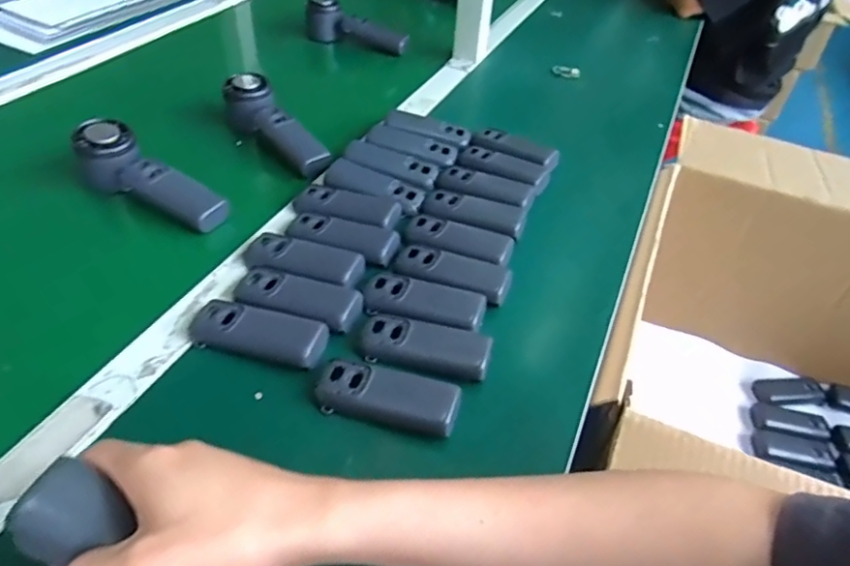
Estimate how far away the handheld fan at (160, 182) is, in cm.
57.3
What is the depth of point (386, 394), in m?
0.420
